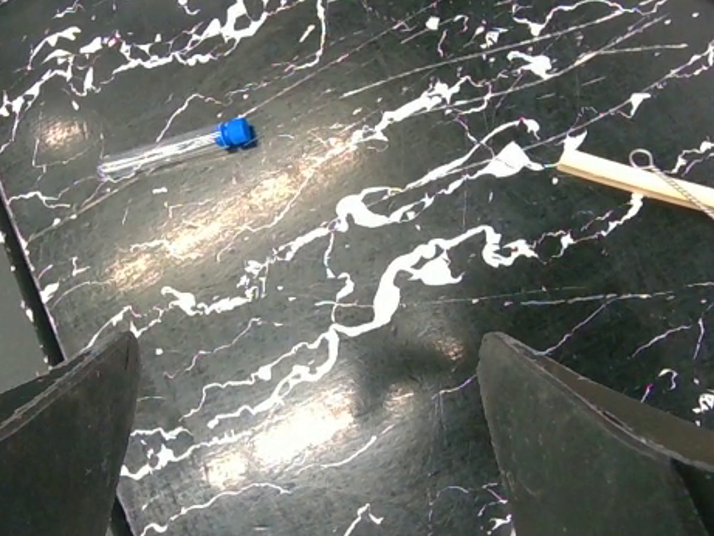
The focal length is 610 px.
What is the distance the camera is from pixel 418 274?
0.29 m

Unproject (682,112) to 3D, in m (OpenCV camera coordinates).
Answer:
(0.145, -0.070, 0.279)

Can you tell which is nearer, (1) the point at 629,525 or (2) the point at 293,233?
(1) the point at 629,525

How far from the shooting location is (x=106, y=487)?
12.1cm

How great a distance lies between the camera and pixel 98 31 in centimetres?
34.0

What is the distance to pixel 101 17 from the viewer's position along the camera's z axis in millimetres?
340

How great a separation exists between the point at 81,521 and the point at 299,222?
0.694 ft

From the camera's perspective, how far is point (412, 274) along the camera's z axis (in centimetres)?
29.3

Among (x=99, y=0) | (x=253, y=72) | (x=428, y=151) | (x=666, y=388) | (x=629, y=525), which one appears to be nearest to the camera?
(x=629, y=525)

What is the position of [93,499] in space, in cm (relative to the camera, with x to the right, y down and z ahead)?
(-5.1, 4.5, 11.4)

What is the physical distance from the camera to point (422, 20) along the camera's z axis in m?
0.30

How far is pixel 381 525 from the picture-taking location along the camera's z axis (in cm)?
28.4

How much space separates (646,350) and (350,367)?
131mm

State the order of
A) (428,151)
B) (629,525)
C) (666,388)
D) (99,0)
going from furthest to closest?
(99,0) → (428,151) → (666,388) → (629,525)

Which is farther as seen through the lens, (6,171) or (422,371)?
(6,171)

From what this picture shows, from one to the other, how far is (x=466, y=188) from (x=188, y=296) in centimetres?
15.1

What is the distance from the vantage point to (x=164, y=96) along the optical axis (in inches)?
12.89

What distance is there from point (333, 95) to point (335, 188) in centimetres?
4.9

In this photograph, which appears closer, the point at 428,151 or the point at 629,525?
the point at 629,525

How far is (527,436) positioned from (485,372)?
0.100ft

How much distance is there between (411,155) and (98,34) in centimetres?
19.7

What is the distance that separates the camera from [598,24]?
0.950 feet

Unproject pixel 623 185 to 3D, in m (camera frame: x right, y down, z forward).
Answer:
(0.117, -0.037, 0.274)
